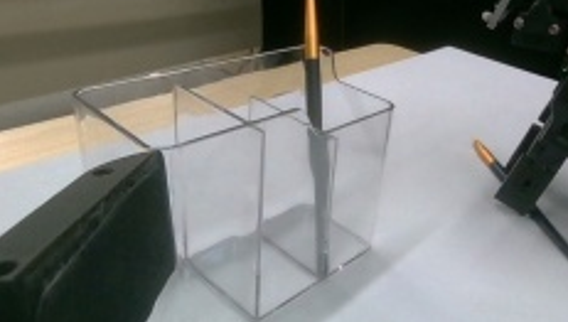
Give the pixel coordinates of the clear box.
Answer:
[220, 200]

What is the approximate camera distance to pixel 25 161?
1.318ft

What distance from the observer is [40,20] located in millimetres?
1466

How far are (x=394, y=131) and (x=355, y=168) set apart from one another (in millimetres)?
189

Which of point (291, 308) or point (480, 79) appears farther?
point (480, 79)

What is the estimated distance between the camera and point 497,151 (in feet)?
1.323

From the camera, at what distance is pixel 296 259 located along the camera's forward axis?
24.4 cm

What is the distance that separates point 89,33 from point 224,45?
0.492 metres

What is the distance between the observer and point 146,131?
9.11 inches

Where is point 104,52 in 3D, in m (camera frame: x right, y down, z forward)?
(-0.513, -0.316, 1.626)

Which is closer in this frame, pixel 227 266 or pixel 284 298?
pixel 227 266

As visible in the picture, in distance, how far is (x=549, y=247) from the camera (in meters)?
0.299

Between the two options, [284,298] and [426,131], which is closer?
[284,298]

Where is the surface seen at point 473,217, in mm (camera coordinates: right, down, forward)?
(119, 36, 323)

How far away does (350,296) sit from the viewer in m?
0.262

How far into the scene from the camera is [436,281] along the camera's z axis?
27.2 centimetres

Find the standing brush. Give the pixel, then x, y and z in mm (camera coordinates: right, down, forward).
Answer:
[315, 89], at (17, -36, 272)

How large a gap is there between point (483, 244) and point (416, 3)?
1.250 m

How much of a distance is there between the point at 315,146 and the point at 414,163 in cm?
18.1
